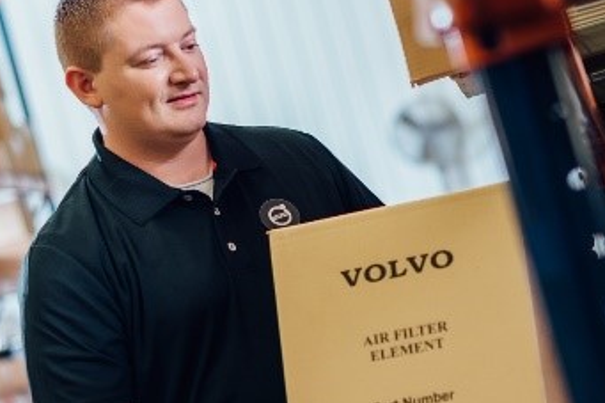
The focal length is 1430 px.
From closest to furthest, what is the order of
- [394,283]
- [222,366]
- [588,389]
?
[588,389], [394,283], [222,366]

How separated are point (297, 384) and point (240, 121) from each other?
298 inches

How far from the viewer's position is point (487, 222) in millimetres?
1555

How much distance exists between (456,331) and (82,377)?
650 mm

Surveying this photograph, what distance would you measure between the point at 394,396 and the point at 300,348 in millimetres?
133

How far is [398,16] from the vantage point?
7.38ft

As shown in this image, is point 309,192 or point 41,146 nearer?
point 309,192

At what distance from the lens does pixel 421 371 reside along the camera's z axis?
1.58 m

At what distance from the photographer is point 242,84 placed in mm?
9310

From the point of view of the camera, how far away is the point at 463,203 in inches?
61.7

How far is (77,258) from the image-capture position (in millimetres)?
2082

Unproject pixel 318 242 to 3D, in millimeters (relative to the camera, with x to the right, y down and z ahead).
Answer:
(19, 47, 1663)

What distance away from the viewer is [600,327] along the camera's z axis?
1.13 meters

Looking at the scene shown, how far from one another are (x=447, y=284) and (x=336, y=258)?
14 centimetres

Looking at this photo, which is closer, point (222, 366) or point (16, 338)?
point (222, 366)

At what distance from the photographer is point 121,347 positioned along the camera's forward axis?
206 cm

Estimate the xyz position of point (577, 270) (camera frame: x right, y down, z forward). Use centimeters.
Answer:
(22, 6, 113)

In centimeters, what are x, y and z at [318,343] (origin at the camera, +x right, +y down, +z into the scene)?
(2, 16, 165)

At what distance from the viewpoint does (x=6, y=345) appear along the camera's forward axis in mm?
7950

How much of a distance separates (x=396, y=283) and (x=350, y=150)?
25.0 ft

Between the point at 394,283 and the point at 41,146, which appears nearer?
the point at 394,283

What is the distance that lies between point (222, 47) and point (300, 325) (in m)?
7.78

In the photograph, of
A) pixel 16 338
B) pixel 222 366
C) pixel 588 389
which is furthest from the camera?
pixel 16 338
